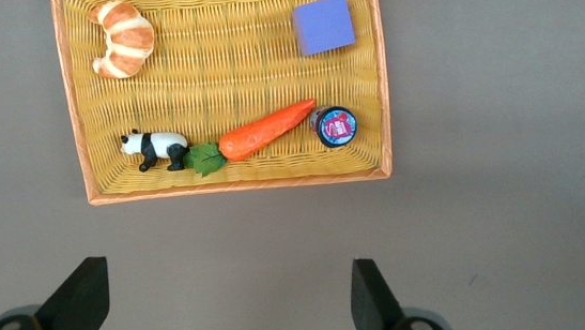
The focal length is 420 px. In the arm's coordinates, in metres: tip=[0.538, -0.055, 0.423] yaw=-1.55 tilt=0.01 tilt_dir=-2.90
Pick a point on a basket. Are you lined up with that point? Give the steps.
Basket: pixel (225, 65)
Where the gripper would land: (248, 146)
Error right in the image ≈ -0.030 m
Error up in the image ≈ 0.109 m
Image right, in the arm's axes = (cos(yaw), sin(yaw)) = (cos(-1.55), sin(-1.55)) = (0.021, -1.000)
Image up, in the arm's axes = (-sin(yaw), cos(yaw)) = (1.000, 0.021)
Move = error right × image right + error up × image up = -0.030 × (0.021, -1.000) + 0.109 × (1.000, 0.021) = (0.108, 0.032) m
Target = tip + move = (0.538, -0.055) + (0.108, 0.032) = (0.646, -0.023) m
Distance to move = √(0.108² + 0.032²) = 0.113 m
Lined up (within 0.02 m)? 0.113 ≥ 0.02, so no
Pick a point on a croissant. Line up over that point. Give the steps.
Croissant: pixel (129, 33)
Where the gripper would land: (248, 146)
Error right in the image ≈ -0.144 m
Error up in the image ≈ 0.148 m
Image right, in the arm's axes = (cos(yaw), sin(yaw)) = (cos(-1.55), sin(-1.55)) = (0.021, -1.000)
Image up, in the arm's axes = (-sin(yaw), cos(yaw)) = (1.000, 0.021)
Move = error right × image right + error up × image up = -0.144 × (0.021, -1.000) + 0.148 × (1.000, 0.021) = (0.145, 0.147) m
Target = tip + move = (0.538, -0.055) + (0.145, 0.147) = (0.683, 0.092) m
Distance to move = √(0.145² + 0.147²) = 0.206 m
Already lined up (within 0.02 m)? 0.206 ≥ 0.02, so no
